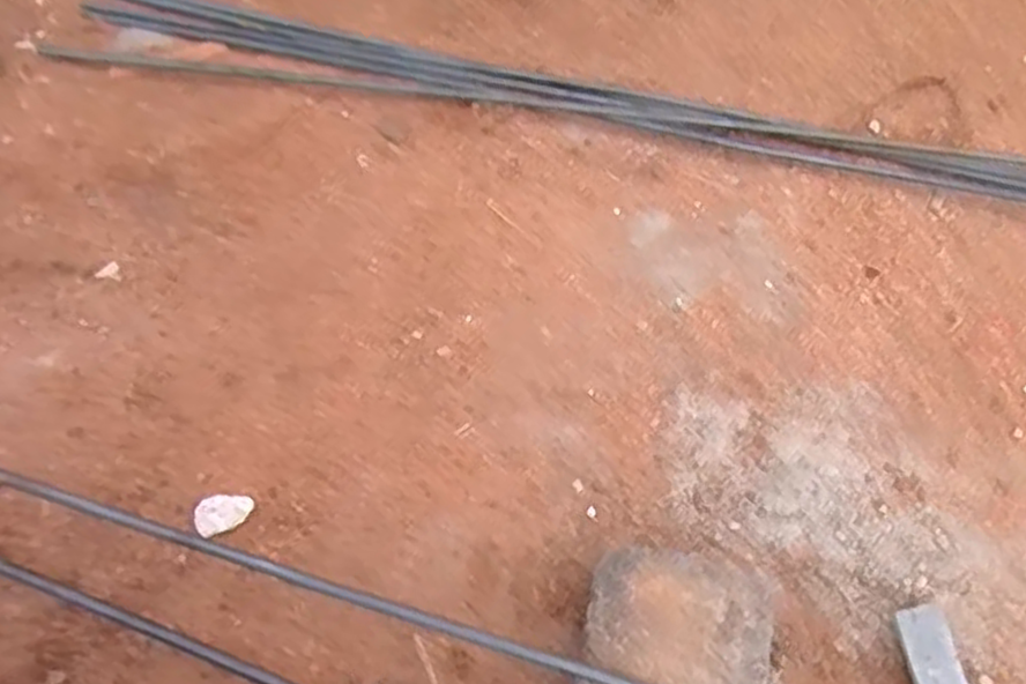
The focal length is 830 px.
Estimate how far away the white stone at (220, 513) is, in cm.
53.2
